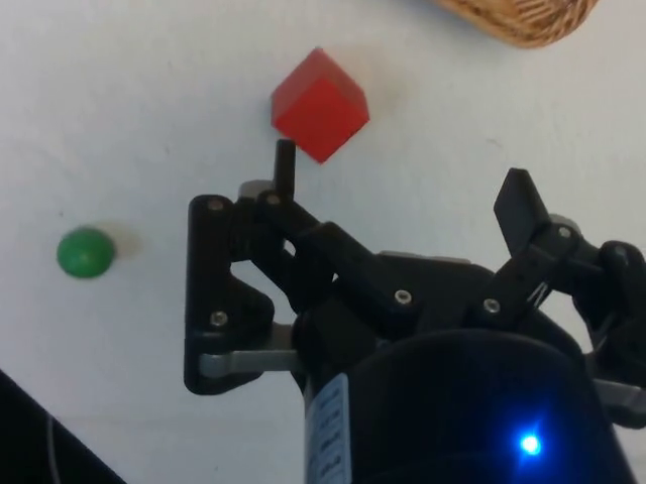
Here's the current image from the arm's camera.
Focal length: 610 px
the green ball width	44 mm
estimated depth of the green ball	500 mm
straight-line distance the red cube at [318, 105] to the green ball at [84, 252]	233 mm
the red cube z-depth	409 mm
